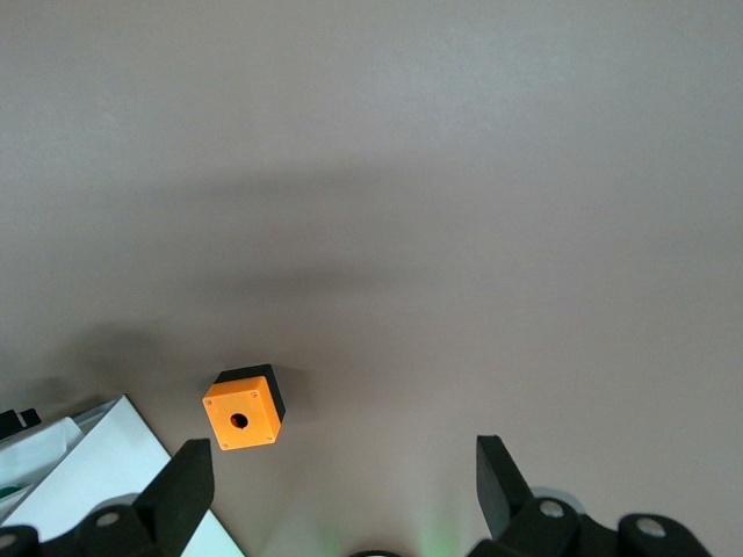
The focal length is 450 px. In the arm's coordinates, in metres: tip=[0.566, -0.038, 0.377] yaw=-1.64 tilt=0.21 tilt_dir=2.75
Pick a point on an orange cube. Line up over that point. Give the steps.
Orange cube: pixel (244, 409)
Spot straight below the gripper: (382, 230)
Error right in the image: about -0.166 m
Error up in the image: about -0.204 m
Image right, in the arm's axes = (cos(yaw), sin(yaw)) = (cos(-1.64), sin(-1.64)) = (-0.069, -0.998)
Image up, in the arm's axes = (-sin(yaw), cos(yaw)) = (0.998, -0.069)
Move = error right * image right + error up * image up = -0.166 * (-0.069, -0.998) + (-0.204) * (0.998, -0.069) = (-0.192, 0.180) m
New position = tip + move = (0.566, -0.038) + (-0.192, 0.180) = (0.374, 0.142) m
Distance to move = sqrt((-0.192)^2 + 0.180^2) = 0.263 m
Lined up to begin with (within 0.02 m)? 0.263 >= 0.02, so no
